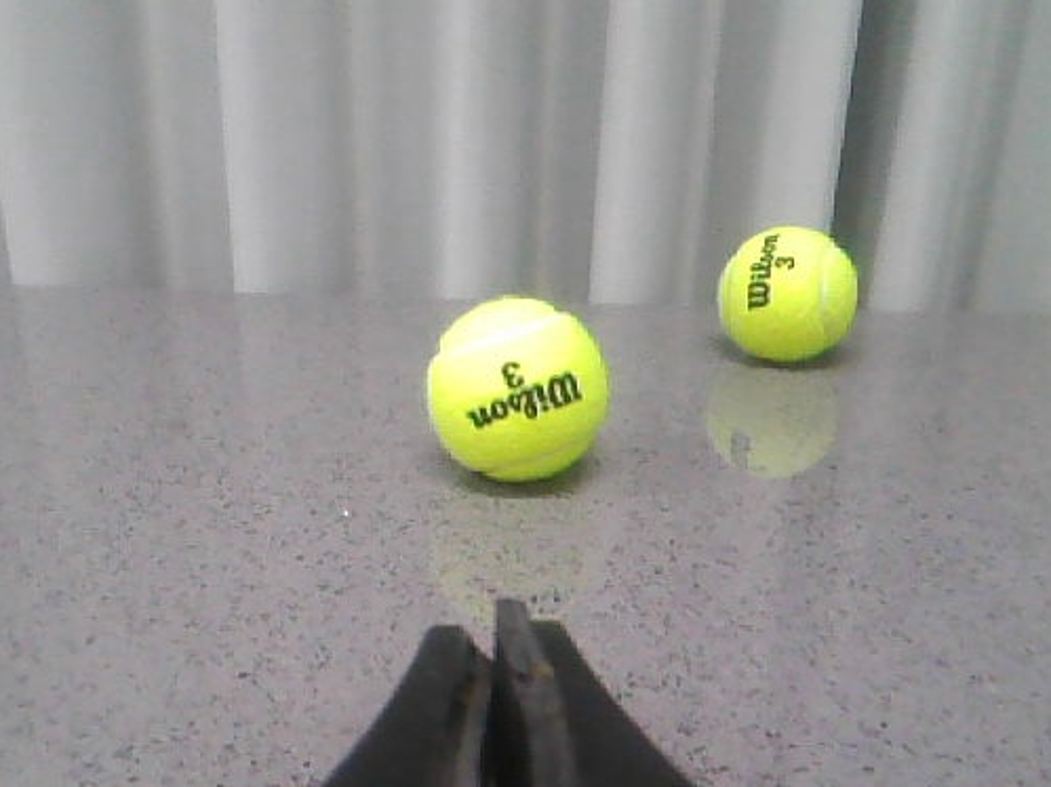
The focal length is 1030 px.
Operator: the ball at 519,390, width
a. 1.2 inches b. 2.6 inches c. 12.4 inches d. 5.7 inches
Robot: b.
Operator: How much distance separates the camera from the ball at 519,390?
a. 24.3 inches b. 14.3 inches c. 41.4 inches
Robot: b.
